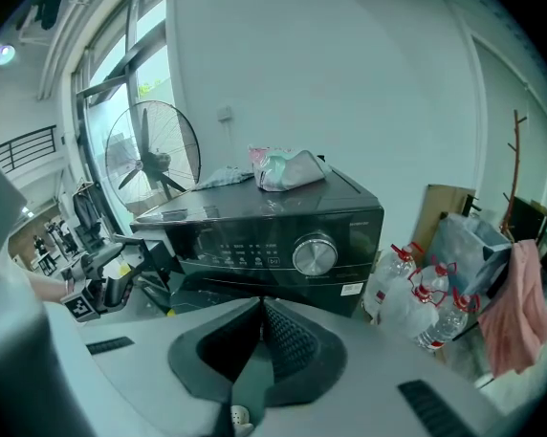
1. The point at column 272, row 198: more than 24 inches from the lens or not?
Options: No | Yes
No
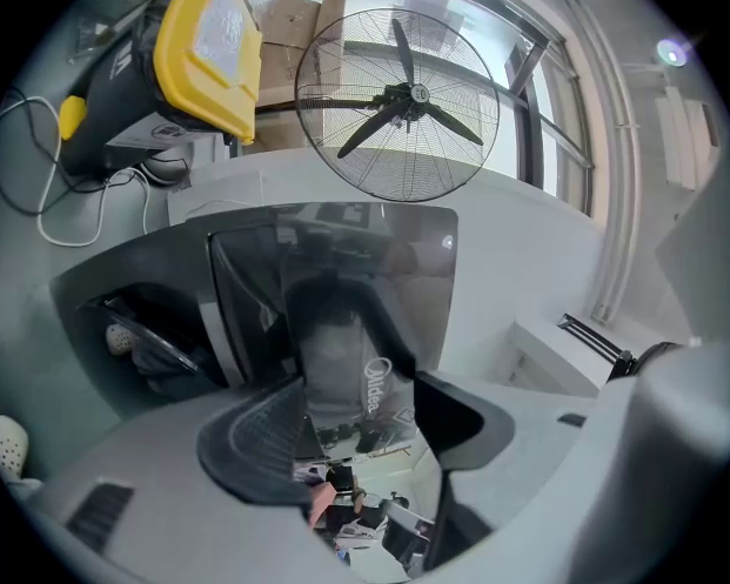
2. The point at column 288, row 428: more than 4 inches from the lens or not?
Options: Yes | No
No
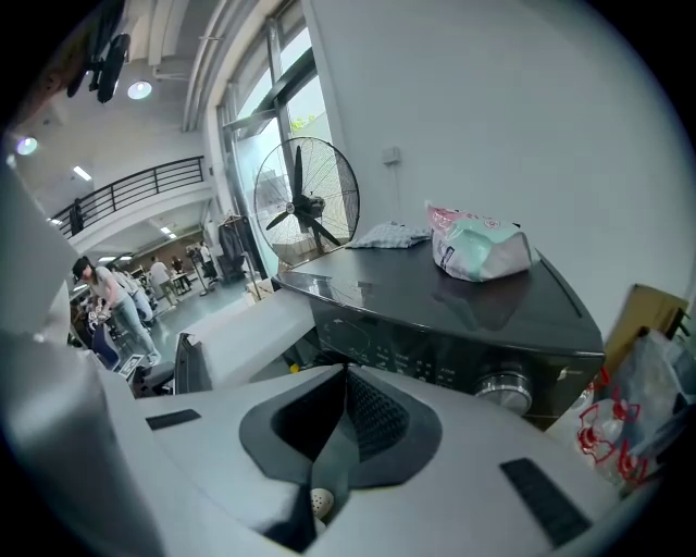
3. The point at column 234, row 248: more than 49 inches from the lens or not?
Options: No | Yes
Yes
